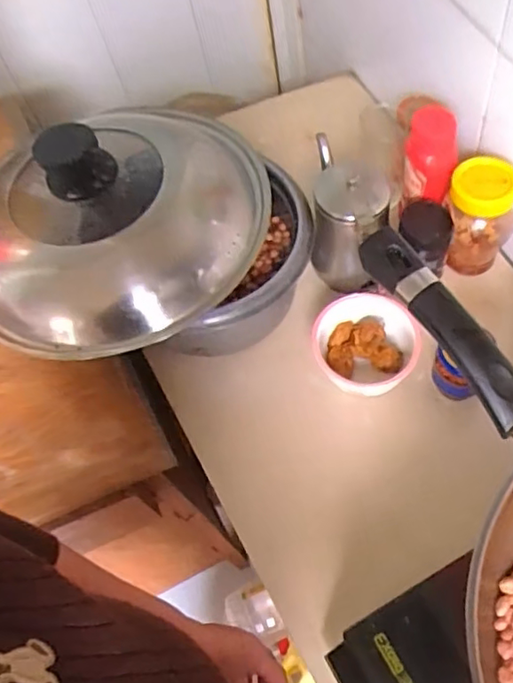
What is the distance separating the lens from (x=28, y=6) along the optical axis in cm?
116.2

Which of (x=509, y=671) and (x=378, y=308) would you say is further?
(x=378, y=308)

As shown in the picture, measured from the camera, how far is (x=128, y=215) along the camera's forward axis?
70.6cm

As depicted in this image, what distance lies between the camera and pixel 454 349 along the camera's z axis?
1.311 ft

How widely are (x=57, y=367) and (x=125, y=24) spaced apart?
69.0 centimetres

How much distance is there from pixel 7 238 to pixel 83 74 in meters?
0.689

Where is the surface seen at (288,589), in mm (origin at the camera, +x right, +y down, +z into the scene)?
(36, 276, 601)

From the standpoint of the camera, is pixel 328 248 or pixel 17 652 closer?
pixel 17 652

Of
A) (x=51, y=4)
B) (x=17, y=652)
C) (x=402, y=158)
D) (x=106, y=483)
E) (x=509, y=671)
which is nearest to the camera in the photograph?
(x=17, y=652)

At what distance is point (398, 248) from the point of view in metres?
0.418

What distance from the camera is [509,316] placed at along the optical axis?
29.86 inches

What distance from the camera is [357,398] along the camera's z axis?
2.343 feet

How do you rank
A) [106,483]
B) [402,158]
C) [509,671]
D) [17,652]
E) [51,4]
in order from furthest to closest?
[51,4] → [402,158] → [106,483] → [509,671] → [17,652]

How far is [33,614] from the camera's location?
0.248 metres

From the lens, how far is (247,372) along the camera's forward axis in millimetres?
742

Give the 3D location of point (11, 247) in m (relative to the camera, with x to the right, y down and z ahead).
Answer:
(-0.256, -0.089, 0.752)

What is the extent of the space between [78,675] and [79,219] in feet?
2.090

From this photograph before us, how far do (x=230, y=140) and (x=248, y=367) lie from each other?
0.268 m

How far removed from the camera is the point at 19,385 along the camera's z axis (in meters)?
0.760

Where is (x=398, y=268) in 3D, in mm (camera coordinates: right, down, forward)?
(105, -48, 417)

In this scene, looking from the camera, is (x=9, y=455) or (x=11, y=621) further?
(x=9, y=455)

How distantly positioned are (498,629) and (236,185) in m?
0.574
